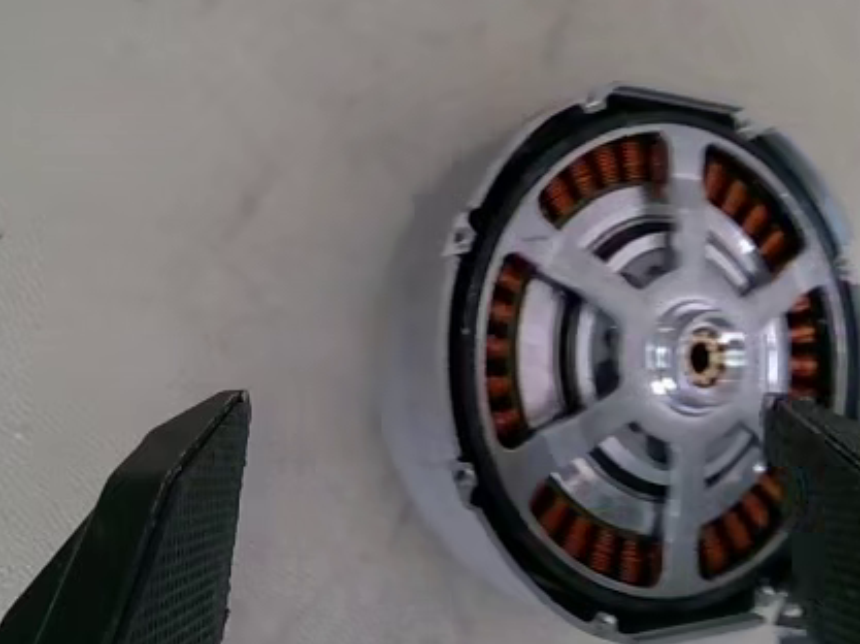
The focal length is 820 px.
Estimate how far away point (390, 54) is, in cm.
14.5
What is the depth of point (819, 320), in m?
0.145
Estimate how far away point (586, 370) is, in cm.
13.4
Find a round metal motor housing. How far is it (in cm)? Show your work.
Pixel: (623, 275)
Endpoints: (495, 586), (745, 122)
Size in the image = √((745 - 495)² + (586 - 122)²) = 527 px
True size ≈ 9.0 cm
Depth = focal length × true size / size in the image = 820 × 9.0 / 527 = 14.0 cm
